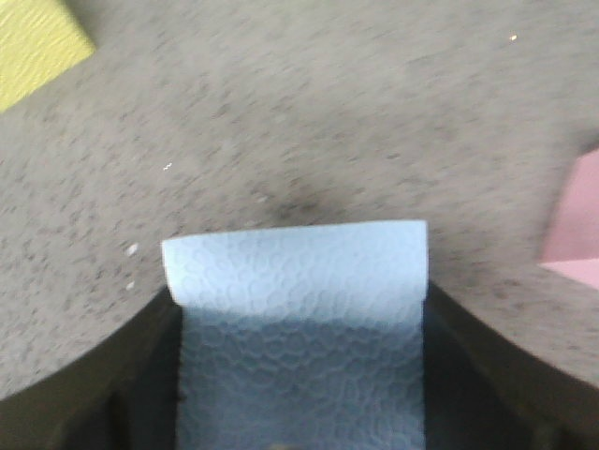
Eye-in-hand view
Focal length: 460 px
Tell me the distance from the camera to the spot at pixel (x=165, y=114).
About 243 millimeters from the camera.
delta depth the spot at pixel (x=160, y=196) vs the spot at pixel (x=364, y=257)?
The spot at pixel (x=160, y=196) sits 133 millimeters further back.
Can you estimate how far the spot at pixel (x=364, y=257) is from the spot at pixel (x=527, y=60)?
I'd say 206 millimeters.
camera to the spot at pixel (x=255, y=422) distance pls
Maybe 98 millimeters.
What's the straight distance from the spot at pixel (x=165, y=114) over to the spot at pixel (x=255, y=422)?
Roughly 183 millimeters in a straight line.
